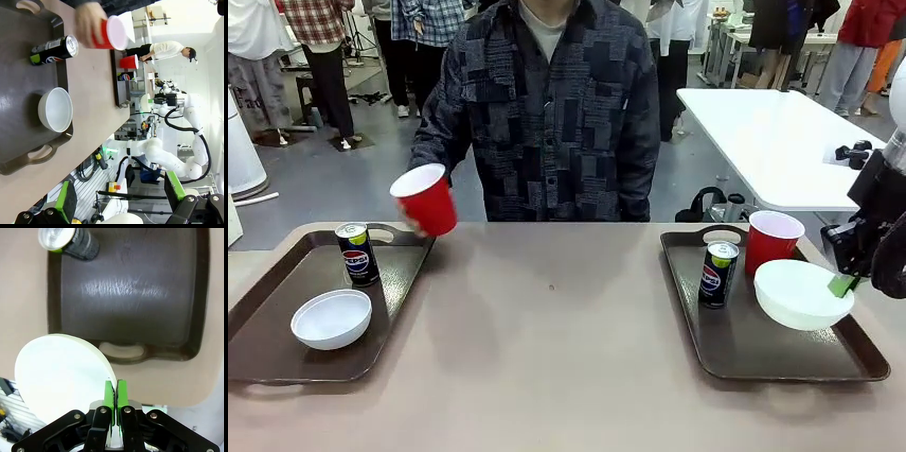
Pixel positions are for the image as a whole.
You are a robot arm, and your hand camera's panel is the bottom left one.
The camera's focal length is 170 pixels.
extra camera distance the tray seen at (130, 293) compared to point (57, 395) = 0.13 m
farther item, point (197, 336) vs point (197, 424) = point (197, 424)
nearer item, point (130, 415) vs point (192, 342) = point (130, 415)
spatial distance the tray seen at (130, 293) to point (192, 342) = 0.14 m
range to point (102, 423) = 0.09 m
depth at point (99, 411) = 0.10 m
